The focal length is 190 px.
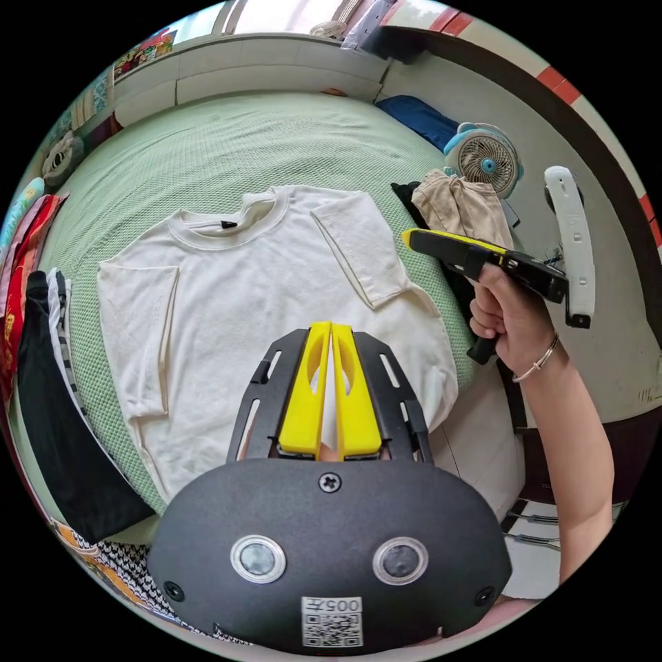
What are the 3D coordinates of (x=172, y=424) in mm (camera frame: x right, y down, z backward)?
(-202, 111, -174)

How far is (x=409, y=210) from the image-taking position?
345 mm

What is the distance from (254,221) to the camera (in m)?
0.253

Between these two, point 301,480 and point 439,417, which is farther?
point 439,417

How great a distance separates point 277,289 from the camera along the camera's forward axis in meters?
0.247

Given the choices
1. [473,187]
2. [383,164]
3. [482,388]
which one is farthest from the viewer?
[482,388]

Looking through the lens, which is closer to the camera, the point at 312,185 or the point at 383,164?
the point at 312,185

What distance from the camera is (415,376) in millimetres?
268

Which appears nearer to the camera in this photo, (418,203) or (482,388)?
(418,203)

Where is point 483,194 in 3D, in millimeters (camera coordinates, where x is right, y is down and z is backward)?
(366, -346, -311)

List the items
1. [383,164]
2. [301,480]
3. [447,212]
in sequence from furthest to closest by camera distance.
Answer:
[383,164]
[447,212]
[301,480]

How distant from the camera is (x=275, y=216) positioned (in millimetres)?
268

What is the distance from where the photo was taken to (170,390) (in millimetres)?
182

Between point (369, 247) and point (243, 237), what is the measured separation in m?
0.198

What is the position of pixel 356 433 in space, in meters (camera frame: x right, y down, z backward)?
(0.008, 0.037, -0.066)

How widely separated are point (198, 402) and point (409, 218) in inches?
19.14

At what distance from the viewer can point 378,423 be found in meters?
0.070

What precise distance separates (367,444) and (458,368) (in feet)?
1.062

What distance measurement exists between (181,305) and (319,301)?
0.189 metres

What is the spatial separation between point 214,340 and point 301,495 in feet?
0.731

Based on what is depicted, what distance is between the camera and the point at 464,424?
36.77 inches

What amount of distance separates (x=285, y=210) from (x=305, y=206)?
37mm

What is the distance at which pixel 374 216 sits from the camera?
308mm
